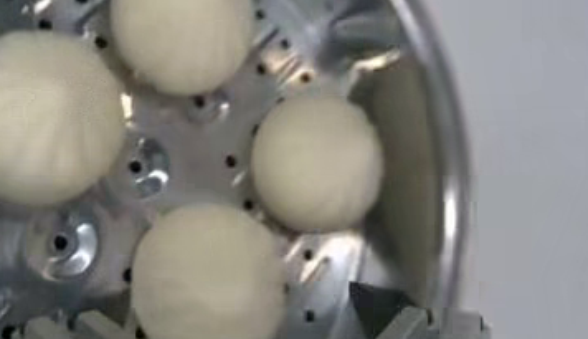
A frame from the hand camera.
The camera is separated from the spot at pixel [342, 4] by 30.1 centimetres.
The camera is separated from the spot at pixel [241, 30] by 25.8 centimetres.
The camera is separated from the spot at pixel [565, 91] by 48.6 centimetres.
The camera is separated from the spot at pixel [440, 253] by 27.2 centimetres.
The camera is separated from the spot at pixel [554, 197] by 48.9 centimetres.
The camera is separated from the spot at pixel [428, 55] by 27.9 centimetres.
